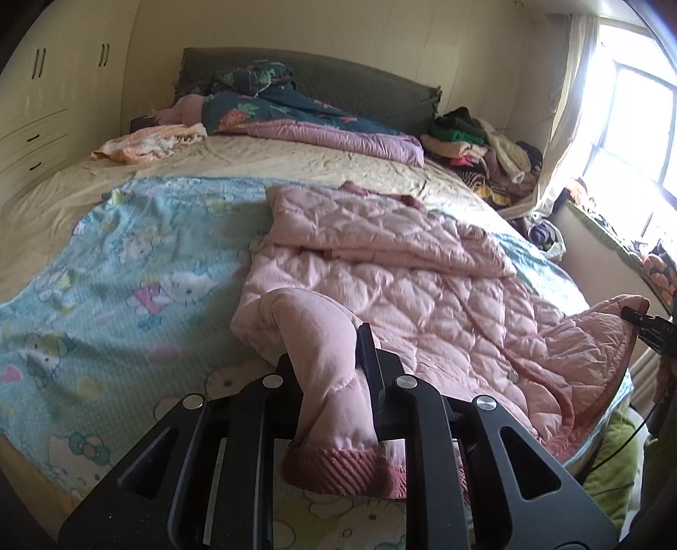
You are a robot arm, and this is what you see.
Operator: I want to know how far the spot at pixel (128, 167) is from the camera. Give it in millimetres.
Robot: around 593 millimetres
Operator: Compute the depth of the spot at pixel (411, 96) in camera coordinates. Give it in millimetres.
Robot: around 1752 millimetres
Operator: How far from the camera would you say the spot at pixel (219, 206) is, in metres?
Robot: around 0.477 metres
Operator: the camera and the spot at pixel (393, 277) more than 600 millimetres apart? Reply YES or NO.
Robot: NO
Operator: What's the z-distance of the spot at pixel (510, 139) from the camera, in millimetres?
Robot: around 1933 millimetres
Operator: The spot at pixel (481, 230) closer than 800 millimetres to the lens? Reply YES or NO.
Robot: YES
